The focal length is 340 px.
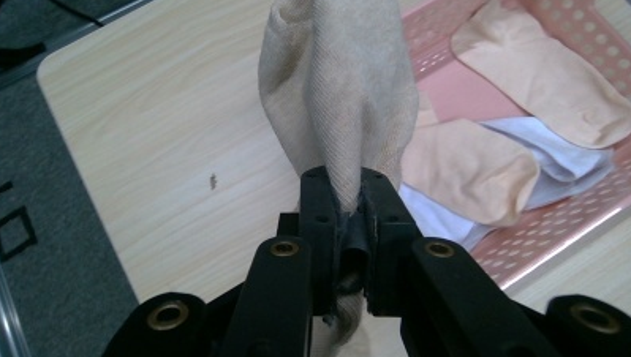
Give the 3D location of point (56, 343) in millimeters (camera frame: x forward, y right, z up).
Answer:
(884, -680, -433)

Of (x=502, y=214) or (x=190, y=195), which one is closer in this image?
(x=502, y=214)

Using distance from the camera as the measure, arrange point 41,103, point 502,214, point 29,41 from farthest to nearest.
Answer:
point 29,41 > point 41,103 > point 502,214

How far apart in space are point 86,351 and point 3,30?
1059 mm

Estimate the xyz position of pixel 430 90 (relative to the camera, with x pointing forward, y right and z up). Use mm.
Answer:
(347, 117, 89)

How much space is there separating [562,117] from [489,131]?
84mm

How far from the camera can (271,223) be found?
0.323 metres

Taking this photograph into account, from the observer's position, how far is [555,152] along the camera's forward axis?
29.7 cm

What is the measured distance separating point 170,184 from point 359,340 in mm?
228

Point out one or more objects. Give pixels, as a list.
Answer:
- tan sock (336, 92)

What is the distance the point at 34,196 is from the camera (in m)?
0.970

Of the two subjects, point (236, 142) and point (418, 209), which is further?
point (236, 142)

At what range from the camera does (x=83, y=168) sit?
339 mm

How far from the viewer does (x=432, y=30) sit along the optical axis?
0.331 meters

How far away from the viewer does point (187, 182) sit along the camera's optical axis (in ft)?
1.093

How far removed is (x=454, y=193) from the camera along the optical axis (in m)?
0.308

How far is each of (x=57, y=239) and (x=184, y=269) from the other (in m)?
0.869

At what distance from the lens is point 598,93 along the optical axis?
335mm
